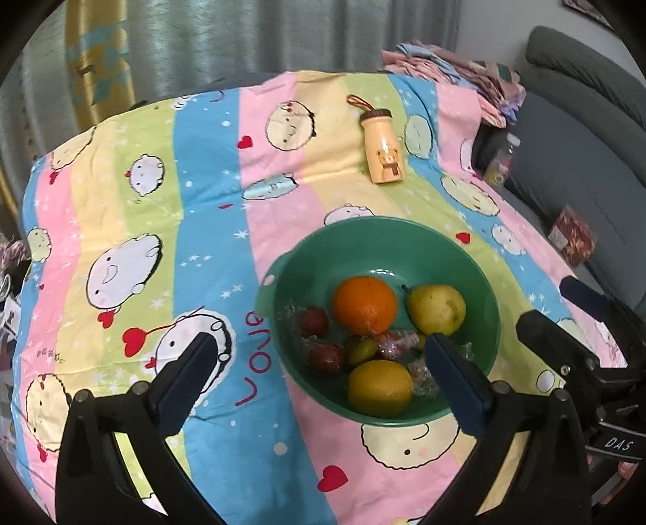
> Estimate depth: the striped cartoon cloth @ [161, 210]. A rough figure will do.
It's roughly 38 centimeters from the lens.
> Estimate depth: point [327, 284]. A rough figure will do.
It's roughly 26 centimeters from the lens.
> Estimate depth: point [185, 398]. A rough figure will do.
It's roughly 7 centimeters from the lens.
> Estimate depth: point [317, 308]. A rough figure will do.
It's roughly 25 centimeters from the lens.
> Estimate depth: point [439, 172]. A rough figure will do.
It's roughly 52 centimeters from the lens.
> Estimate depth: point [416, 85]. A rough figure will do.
It's roughly 44 centimeters from the lens.
